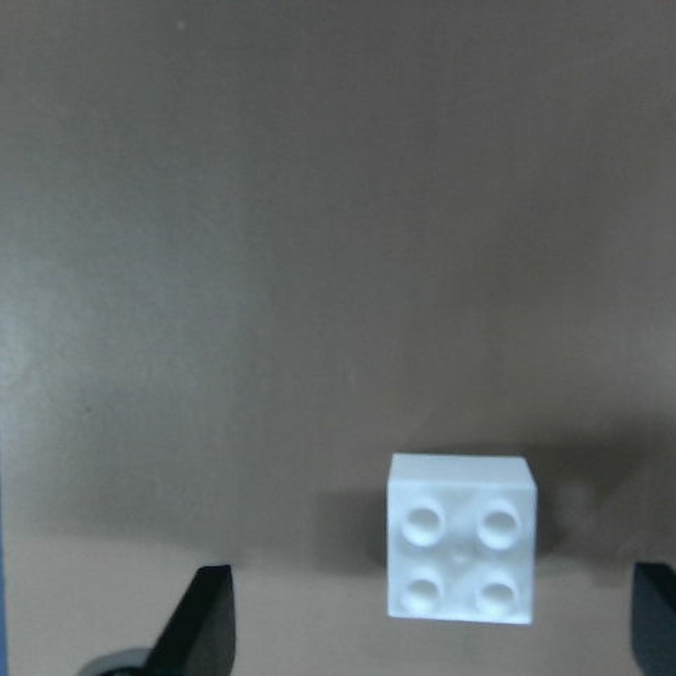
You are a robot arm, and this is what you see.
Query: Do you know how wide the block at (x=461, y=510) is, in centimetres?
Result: 3.1 cm
